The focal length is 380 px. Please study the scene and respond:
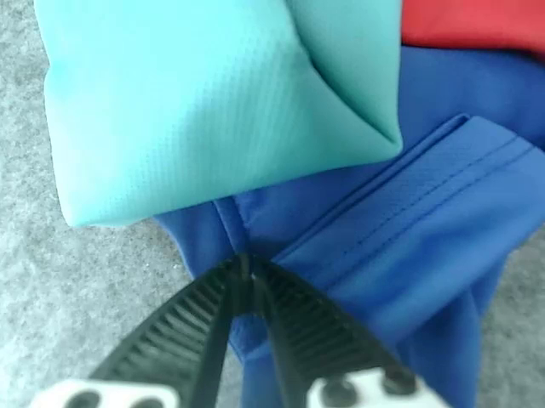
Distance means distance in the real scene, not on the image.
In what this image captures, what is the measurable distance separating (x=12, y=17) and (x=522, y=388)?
0.921 feet

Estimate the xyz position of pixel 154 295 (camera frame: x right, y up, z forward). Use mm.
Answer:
(-47, -36, 154)

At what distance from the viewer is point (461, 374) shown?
0.118 meters

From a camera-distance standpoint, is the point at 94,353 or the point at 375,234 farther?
the point at 94,353

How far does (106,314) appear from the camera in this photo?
153 millimetres

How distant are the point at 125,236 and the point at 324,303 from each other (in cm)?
9.6

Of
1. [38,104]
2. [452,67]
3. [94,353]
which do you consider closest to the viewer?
[452,67]

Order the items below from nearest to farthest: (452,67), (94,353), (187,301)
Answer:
(187,301)
(452,67)
(94,353)

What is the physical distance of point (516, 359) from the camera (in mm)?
143

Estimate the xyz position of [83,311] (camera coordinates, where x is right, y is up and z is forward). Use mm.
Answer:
(-75, -42, 153)

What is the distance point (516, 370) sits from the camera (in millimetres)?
142

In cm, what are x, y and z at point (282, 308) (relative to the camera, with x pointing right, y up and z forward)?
(0.3, -2.7, 10.1)

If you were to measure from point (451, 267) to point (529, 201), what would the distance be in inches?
1.15

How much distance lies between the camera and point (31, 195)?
0.167m

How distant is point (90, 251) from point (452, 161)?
140 millimetres

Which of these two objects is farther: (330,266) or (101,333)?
(101,333)

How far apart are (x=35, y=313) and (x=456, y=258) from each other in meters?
0.156

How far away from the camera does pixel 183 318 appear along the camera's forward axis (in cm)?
9.7

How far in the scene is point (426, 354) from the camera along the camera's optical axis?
122 millimetres

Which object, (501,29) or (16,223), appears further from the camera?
(16,223)

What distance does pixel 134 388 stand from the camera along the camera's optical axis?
0.239 feet

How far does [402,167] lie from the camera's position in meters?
0.120
